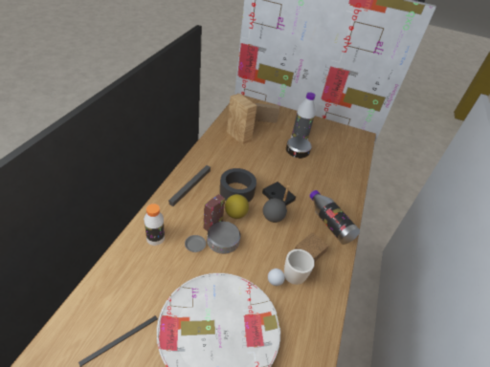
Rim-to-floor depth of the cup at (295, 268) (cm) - 5.8 centimetres
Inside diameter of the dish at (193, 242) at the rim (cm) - 5.0 centimetres
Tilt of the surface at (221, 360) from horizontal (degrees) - 0 degrees
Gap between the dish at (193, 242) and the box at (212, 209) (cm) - 2.6 centimetres
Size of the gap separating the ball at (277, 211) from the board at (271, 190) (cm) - 1.3 centimetres
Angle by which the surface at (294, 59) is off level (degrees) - 90 degrees
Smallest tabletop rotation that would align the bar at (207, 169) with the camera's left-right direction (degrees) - 60 degrees
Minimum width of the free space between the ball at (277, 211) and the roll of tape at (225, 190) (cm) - 5.4 centimetres
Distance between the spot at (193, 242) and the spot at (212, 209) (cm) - 10.3 centimetres
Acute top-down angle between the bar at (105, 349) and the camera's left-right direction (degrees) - 38 degrees
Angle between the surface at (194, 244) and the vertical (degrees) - 89 degrees
